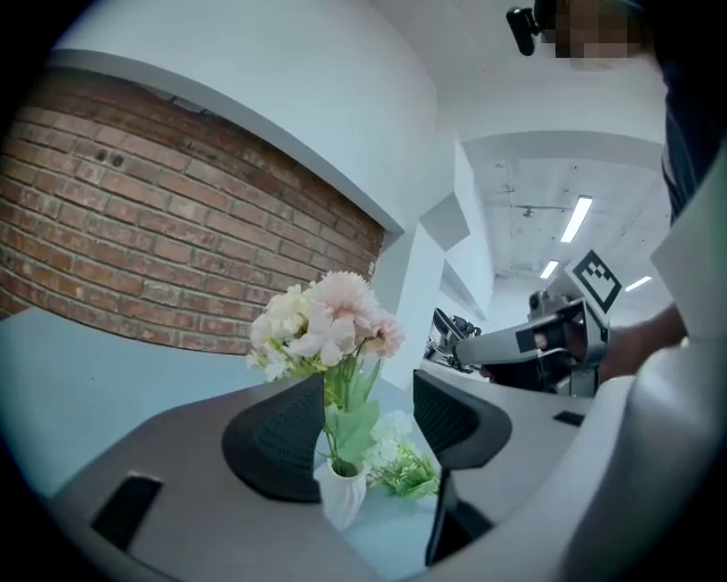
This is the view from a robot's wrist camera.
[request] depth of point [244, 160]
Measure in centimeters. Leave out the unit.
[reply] 39.0
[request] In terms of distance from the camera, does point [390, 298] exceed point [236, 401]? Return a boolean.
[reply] true
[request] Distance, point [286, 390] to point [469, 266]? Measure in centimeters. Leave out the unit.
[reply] 209.5
